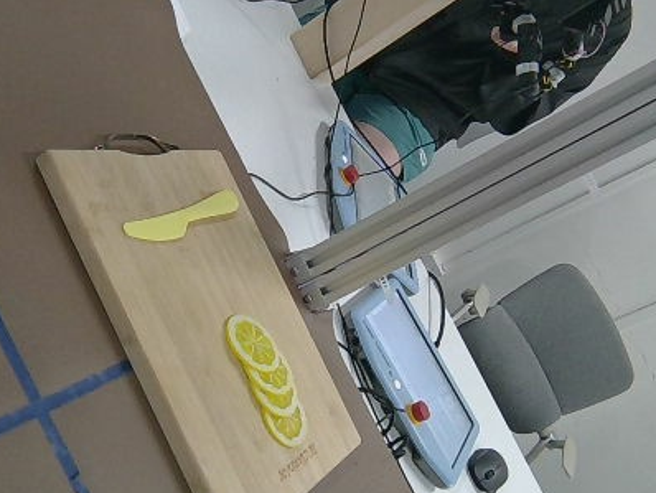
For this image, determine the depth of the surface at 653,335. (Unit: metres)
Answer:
Approximately 2.535 m.
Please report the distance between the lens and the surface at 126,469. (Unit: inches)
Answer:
Approximately 20.2 in.
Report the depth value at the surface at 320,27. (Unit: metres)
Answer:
Approximately 1.435 m.
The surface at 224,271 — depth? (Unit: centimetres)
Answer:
Approximately 68.9 cm.
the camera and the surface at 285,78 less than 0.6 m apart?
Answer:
No.
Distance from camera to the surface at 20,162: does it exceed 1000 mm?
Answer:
No.
